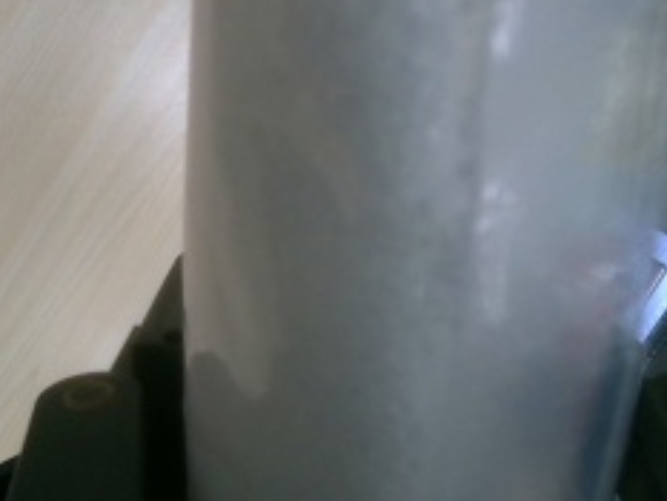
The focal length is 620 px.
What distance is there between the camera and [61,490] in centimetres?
5.6

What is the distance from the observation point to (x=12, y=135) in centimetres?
21.8

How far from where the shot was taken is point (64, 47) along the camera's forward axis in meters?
0.217

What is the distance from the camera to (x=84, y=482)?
0.188 ft
